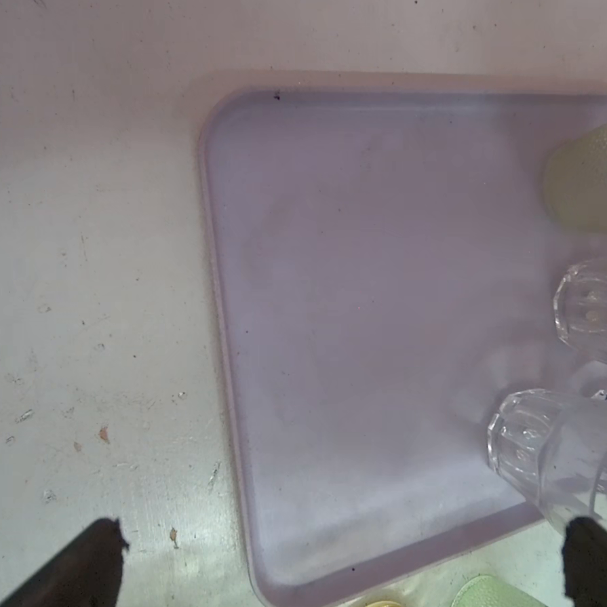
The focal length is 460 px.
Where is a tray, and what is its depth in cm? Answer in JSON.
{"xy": [390, 249], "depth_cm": 27.1}
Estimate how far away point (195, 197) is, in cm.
23.2
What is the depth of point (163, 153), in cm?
22.6
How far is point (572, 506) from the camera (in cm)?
24.8
